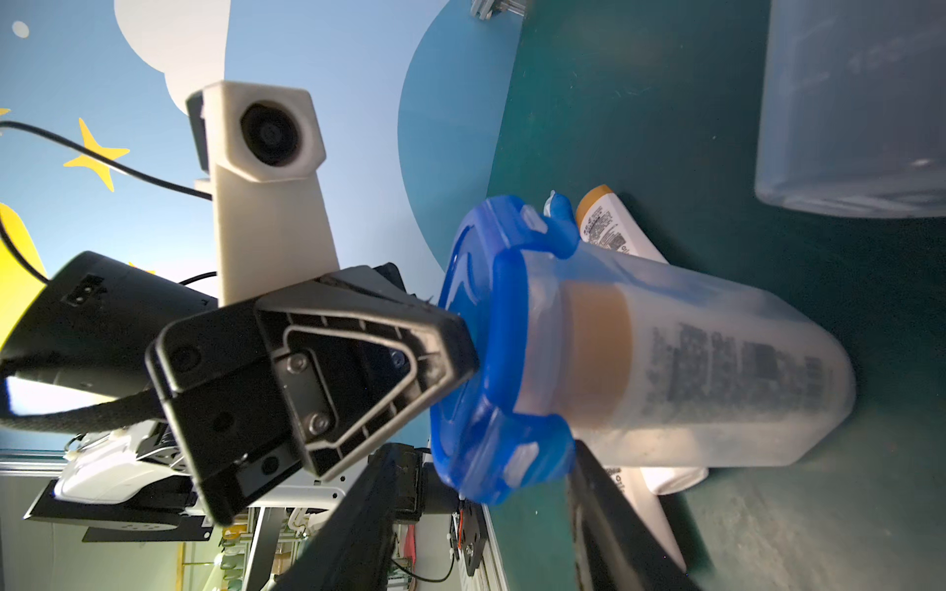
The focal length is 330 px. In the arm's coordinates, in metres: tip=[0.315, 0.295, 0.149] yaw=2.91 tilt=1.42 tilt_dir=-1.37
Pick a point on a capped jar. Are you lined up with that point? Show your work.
Capped jar: at (665, 445)
Where the gripper would land if lowered straight down: (476, 465)
Offset right in the image ≈ 0.012 m
Offset up in the image ≈ 0.007 m
Image right, in the arm's axes = (cos(yaw), sin(yaw)) = (cos(2.91), sin(2.91)) = (-0.973, 0.230)
Image up, in the arm's axes = (-sin(yaw), cos(yaw)) = (-0.230, -0.973)
Move = offset right * image right + offset up * image up = 0.012 * (-0.973, 0.230) + 0.007 * (-0.230, -0.973) = (-0.013, -0.004) m
New position = tip + move = (0.315, 0.295) + (-0.013, -0.004) = (0.302, 0.291) m
Distance to move = sqrt((-0.013)^2 + (-0.004)^2) = 0.014 m
Lined up (within 0.02 m)? 0.014 < 0.02, so yes
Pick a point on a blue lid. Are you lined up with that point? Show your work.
Blue lid: at (512, 317)
Where the gripper would land if lowered straight down: (476, 465)
Offset right in the image ≈ 0.037 m
Offset up in the image ≈ 0.024 m
Image right, in the arm's axes = (cos(yaw), sin(yaw)) = (cos(2.91), sin(2.91)) = (-0.973, 0.230)
Image up, in the arm's axes = (-sin(yaw), cos(yaw)) = (-0.230, -0.973)
Move = offset right * image right + offset up * image up = 0.037 * (-0.973, 0.230) + 0.024 * (-0.230, -0.973) = (-0.042, -0.015) m
New position = tip + move = (0.315, 0.295) + (-0.042, -0.015) = (0.273, 0.280) m
Distance to move = sqrt((-0.042)^2 + (-0.015)^2) = 0.045 m
Lined up (within 0.02 m)? 0.045 >= 0.02, so no
